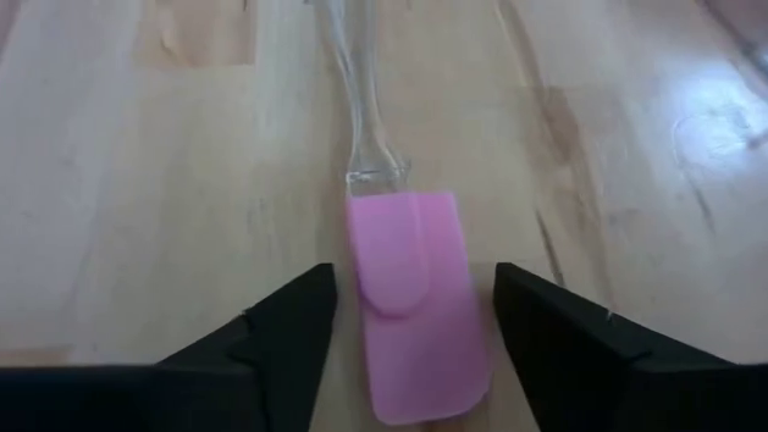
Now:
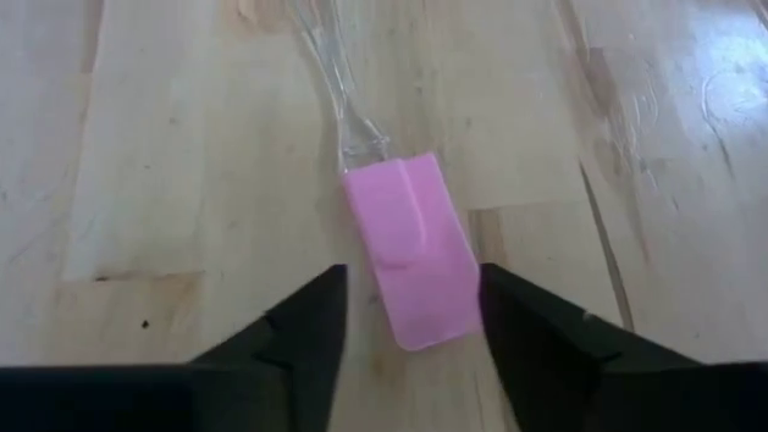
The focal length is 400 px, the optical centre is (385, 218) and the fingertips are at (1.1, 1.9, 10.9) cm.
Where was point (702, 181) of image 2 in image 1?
[678, 233]
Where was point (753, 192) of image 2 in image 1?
[736, 244]
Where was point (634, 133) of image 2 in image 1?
[600, 181]
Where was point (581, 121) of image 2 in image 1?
[539, 166]
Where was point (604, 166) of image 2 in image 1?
[567, 218]
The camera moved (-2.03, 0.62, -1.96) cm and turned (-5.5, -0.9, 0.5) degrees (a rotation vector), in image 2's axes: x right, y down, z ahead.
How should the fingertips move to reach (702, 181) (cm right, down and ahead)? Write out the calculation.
Same point in image 1: (678, 233)
Lens distortion: small, but there's too little parallax to triangulate reliably
Estimated depth ~ 14.3 cm
Right of the camera ~ 11.5 cm
Down from the camera ~ -1.3 cm
Offset = (right, down, depth) - fingertips = (11.5, -1.3, 14.3) - (1.1, 1.9, 10.9) = (10.4, -3.2, 3.4) cm
Between the fingers? no
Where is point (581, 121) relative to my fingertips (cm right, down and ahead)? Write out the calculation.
Same point in image 1: (539, 166)
Lens distortion: small
Corrected for the turn = (539, 166) rotated by (5.5, 0.9, -0.5) degrees = (548, 124)
Shift in x = 548 - 581 = -33 px
Pixels from centre = 548 - 385 = 163 px
Depth = (focal length * move right - pixels from centre * move ahead) / shift = (400 * (-2.03) - 163 * (-1.96)) / (-33) = (-812 - (-319.48)) / (-33) = -492.52 / (-33) = 14.9 cm
Right of the camera = (x - centre x) * depth / focal length = (581 - 385) * 14.9 / 400 = 7.3 cm
Down from the camera = (y - centre y) * depth / focal length = (121 - 218) * 14.9 / 400 = -3.6 cm
Offset = (right, down, depth) - fingertips = (7.3, -3.6, 14.9) - (1.1, 1.9, 10.9) = (6.2, -5.5, 4.0) cm
Between the fingers? no
